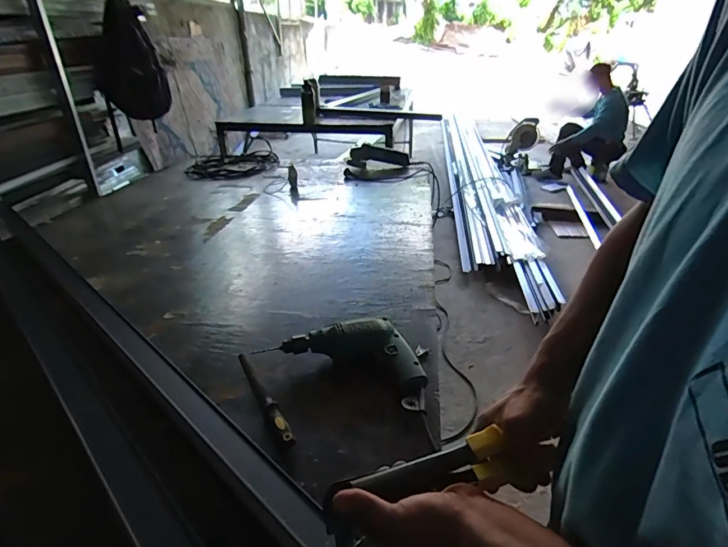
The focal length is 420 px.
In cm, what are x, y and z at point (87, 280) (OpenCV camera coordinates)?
(-65.3, 1.7, 99.1)

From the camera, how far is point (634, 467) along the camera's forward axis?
0.250 metres

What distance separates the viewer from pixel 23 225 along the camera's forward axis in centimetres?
127.4

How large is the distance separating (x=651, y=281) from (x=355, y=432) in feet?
1.376

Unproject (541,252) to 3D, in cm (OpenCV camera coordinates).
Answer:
(108.0, -12.8, 255.6)

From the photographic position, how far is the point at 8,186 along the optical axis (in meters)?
1.690

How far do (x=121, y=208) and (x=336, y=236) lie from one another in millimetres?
811

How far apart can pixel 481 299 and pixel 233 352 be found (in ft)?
5.953

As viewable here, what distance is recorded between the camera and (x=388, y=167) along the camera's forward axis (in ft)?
6.107

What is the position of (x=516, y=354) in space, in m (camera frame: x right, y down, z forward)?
(0.682, 0.359, 1.874)

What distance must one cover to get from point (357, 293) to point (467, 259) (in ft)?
6.112

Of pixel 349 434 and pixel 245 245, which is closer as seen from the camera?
pixel 349 434

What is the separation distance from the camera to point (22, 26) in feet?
5.611

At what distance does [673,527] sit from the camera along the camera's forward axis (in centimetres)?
21.8

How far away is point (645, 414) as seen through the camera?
9.70 inches

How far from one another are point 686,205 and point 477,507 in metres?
0.276

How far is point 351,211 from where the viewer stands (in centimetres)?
137.8

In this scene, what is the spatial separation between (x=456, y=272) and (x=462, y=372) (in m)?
0.991

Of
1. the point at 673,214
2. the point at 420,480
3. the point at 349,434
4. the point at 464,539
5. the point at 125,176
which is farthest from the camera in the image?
the point at 125,176

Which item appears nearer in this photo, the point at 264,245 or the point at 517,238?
the point at 264,245

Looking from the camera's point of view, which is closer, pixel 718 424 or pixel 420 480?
pixel 718 424

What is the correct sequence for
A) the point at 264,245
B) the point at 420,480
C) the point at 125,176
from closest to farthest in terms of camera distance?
1. the point at 420,480
2. the point at 264,245
3. the point at 125,176

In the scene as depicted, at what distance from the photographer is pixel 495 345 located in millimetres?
1963
